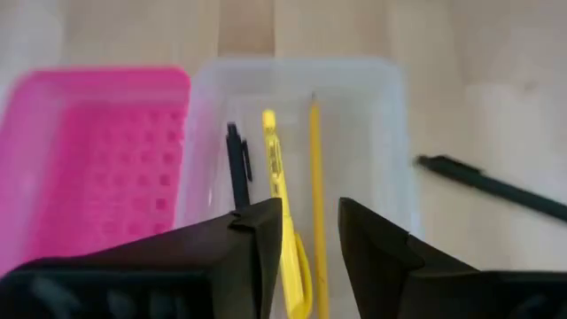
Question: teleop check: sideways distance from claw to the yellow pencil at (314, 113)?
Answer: Roughly 0.9 centimetres to the right for the yellow pencil at (314, 113).

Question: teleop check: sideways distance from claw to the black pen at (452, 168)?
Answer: Roughly 9.8 centimetres to the right for the black pen at (452, 168).

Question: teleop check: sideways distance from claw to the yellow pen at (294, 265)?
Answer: Roughly 0.5 centimetres to the left for the yellow pen at (294, 265).

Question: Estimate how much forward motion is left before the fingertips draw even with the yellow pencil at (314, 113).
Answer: 10.7 centimetres more.

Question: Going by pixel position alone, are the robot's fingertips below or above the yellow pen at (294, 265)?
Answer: The robot's fingertips appear above the yellow pen at (294, 265) in the photo.

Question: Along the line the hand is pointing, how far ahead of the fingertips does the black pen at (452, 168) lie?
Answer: The black pen at (452, 168) is 7.7 centimetres ahead.

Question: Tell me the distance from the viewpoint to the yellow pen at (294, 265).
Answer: 16.8 centimetres, roughly.

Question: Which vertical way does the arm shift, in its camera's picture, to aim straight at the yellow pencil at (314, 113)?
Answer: Nudge it up.

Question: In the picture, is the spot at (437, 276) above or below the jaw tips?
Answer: In the picture, the spot at (437, 276) is below the jaw tips.

